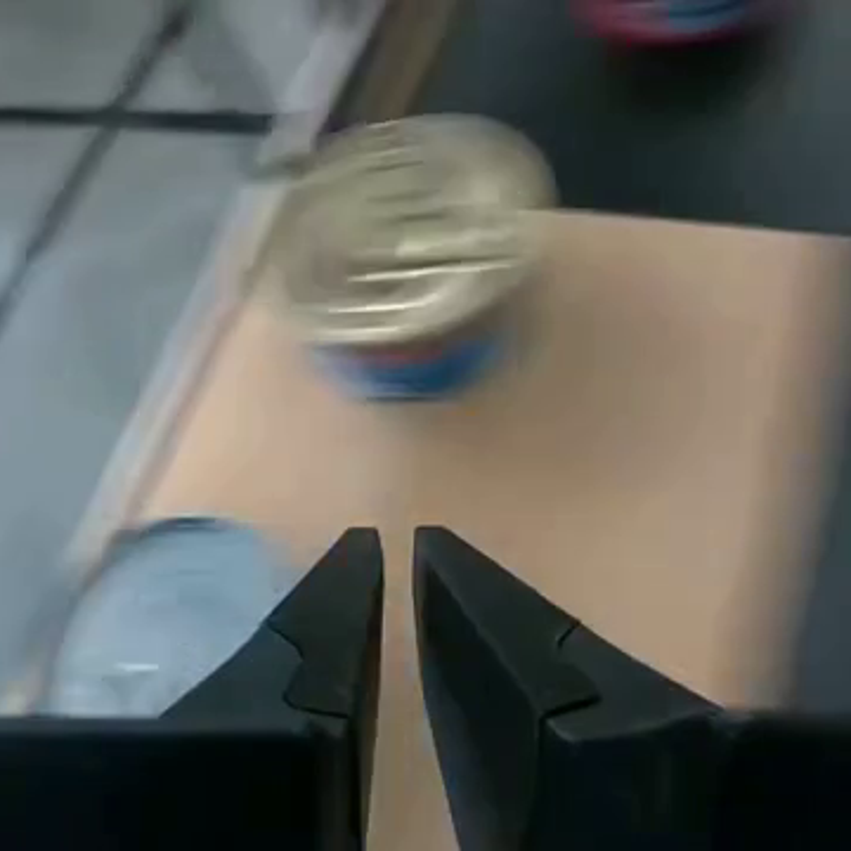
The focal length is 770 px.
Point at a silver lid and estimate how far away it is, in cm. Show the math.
Location: (410, 244)
Endpoints: (282, 230), (530, 230)
Size in the image = 530 - 282 = 248 px
Actual size ≈ 7.6 cm
Depth = focal length * actual size / size in the image = 770 * 7.6 / 248 = 23.6 cm
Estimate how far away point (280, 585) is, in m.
0.203
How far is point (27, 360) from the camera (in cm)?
160.6
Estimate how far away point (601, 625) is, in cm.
20.5
